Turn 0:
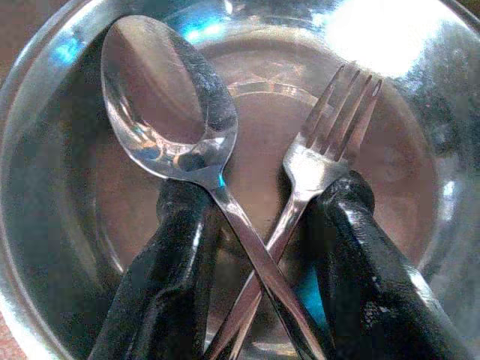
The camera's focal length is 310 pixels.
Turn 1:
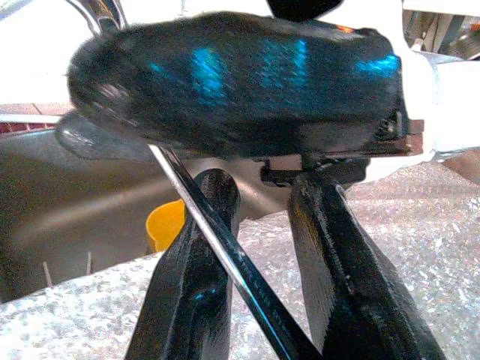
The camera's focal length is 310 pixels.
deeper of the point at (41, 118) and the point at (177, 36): point at (41, 118)
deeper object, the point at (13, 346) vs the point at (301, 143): point at (13, 346)
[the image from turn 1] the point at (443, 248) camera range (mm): 199
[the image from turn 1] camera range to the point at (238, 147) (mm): 62
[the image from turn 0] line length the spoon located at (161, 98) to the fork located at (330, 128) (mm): 63
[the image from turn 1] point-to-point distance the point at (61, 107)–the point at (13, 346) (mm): 405
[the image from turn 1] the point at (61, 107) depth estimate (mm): 447
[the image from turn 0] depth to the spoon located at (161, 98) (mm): 104
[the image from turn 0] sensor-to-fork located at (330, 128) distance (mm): 116
